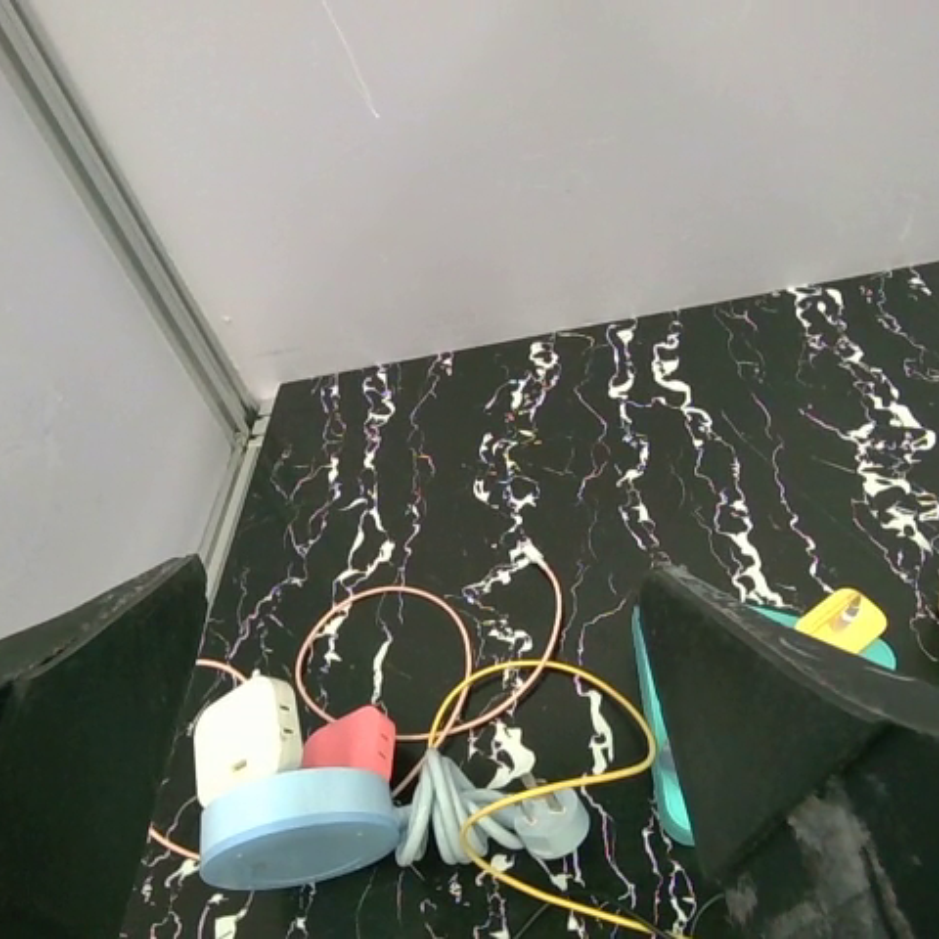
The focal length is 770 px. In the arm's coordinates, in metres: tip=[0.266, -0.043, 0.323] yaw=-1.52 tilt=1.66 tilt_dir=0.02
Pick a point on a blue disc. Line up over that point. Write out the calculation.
Blue disc: at (302, 832)
Going straight down, the gripper lands: below the image
Error right in the image ≈ -0.126 m
Error up in the image ≈ 0.046 m
Image right, in the arm's axes = (cos(yaw), sin(yaw)) = (cos(-1.52), sin(-1.52)) = (0.051, -0.999)
Image up, in the arm's axes = (-sin(yaw), cos(yaw)) = (0.999, 0.051)
Move = error right × image right + error up × image up = -0.126 × (0.051, -0.999) + 0.046 × (0.999, 0.051) = (0.040, 0.128) m
Goal = tip + move = (0.266, -0.043) + (0.040, 0.128) = (0.306, 0.085) m
Length of the move = √(0.040² + 0.128²) = 0.134 m
Lined up to begin with (within 0.02 m)? 0.134 ≥ 0.02, so no
